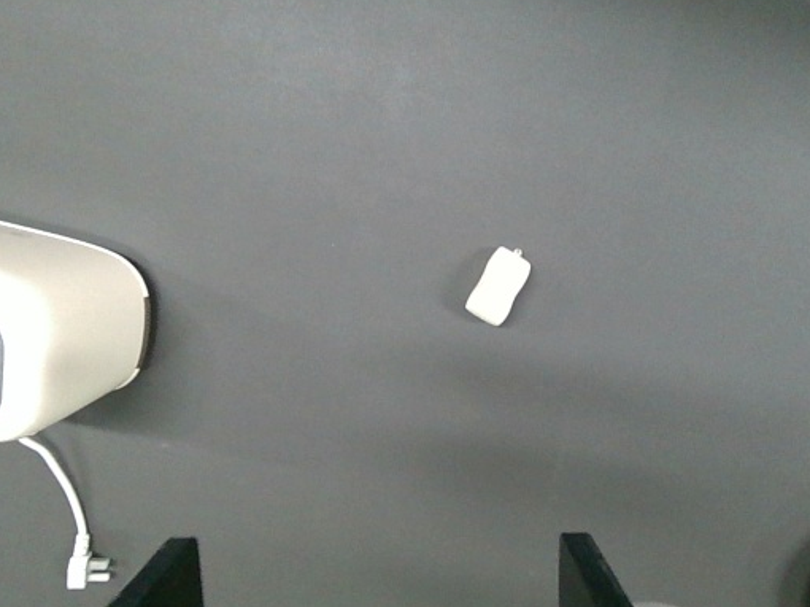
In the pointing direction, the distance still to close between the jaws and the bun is 36.9 cm.
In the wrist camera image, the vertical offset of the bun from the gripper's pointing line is 7.5 cm up.
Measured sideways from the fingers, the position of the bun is 7.4 cm right.
